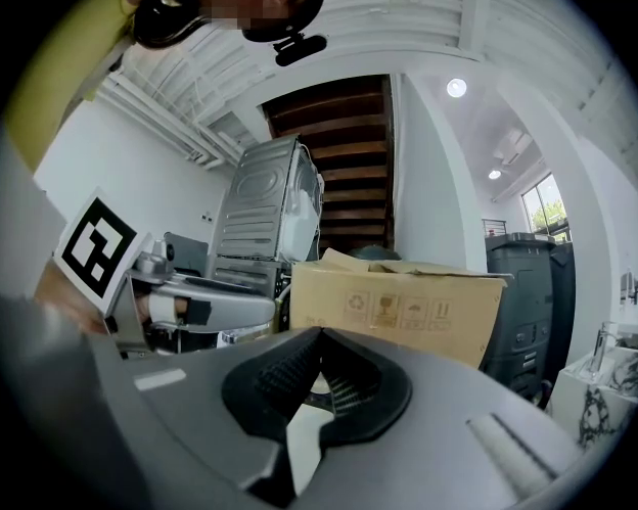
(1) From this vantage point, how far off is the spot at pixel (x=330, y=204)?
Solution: ~206.6 centimetres.
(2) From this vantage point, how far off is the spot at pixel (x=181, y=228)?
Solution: ~174.0 centimetres.
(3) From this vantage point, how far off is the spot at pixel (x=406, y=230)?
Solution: ~144.6 centimetres.
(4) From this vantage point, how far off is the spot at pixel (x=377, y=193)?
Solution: ~173.0 centimetres.
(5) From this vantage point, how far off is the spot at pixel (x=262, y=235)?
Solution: ~78.4 centimetres.
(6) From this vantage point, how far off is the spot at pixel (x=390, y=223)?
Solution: ~205.7 centimetres.
